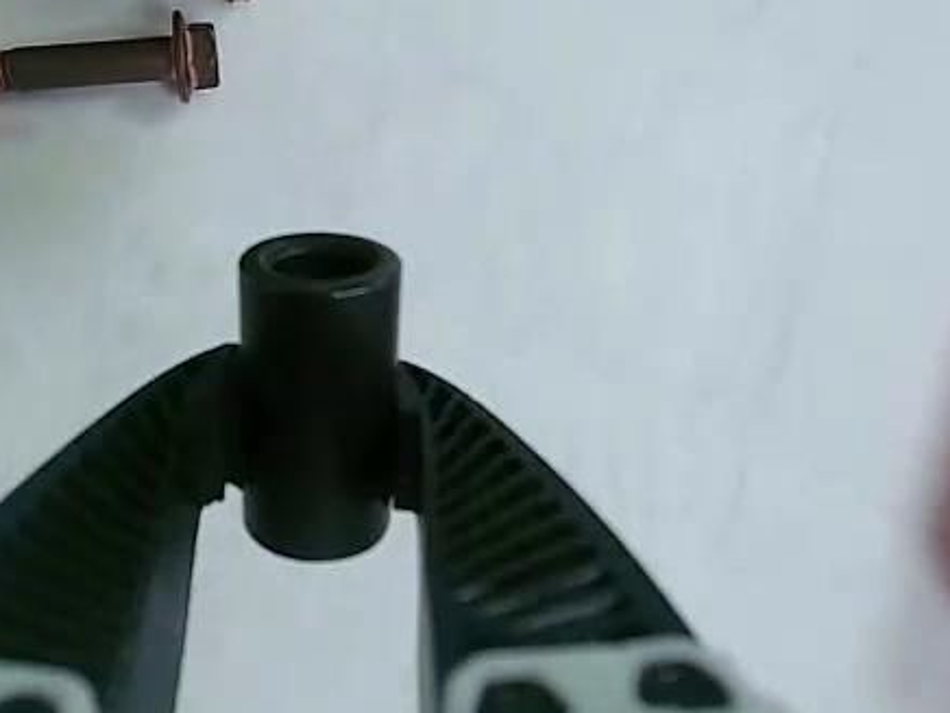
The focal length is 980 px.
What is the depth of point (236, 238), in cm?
23.1
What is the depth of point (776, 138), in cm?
26.0
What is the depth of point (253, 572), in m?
0.22
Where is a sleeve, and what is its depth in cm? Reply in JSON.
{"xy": [317, 321], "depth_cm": 12.0}
